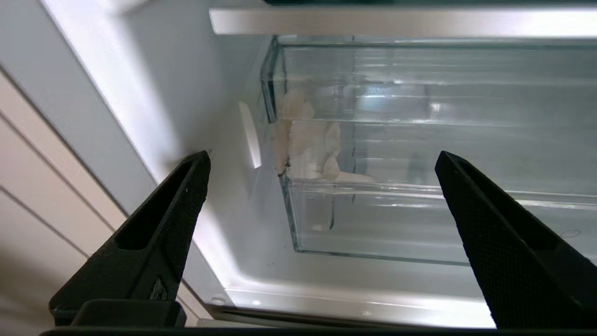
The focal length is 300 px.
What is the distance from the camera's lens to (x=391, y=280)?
0.206m

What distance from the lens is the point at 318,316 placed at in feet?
0.771

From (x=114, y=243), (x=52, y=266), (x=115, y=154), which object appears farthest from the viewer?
(x=52, y=266)

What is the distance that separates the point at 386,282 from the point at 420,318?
0.041 m

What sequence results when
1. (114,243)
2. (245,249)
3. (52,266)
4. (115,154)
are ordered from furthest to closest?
(52,266), (245,249), (115,154), (114,243)

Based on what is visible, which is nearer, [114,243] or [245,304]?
[114,243]

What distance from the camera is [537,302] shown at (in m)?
0.069

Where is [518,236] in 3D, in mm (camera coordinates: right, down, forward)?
(56, 18, 76)

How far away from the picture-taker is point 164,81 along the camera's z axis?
0.104 meters

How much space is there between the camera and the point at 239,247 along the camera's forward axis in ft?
0.634

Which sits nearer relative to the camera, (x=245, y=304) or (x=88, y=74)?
(x=88, y=74)

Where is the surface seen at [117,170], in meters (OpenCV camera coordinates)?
(-0.078, 0.001, 0.127)

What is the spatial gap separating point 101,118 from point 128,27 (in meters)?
0.037

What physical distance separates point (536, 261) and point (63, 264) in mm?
364

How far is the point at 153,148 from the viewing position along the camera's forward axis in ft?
0.388

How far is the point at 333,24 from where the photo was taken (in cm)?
9.2

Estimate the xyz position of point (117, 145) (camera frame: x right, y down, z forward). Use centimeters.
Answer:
(-7.2, -0.9, 11.7)

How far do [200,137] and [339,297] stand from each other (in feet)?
0.486

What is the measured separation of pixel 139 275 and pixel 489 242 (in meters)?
0.093

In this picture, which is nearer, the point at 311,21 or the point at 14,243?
the point at 311,21

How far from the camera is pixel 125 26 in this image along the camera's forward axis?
3.44 inches

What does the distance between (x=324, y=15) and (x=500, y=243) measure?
0.269 feet

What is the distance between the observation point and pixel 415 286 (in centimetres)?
20.3
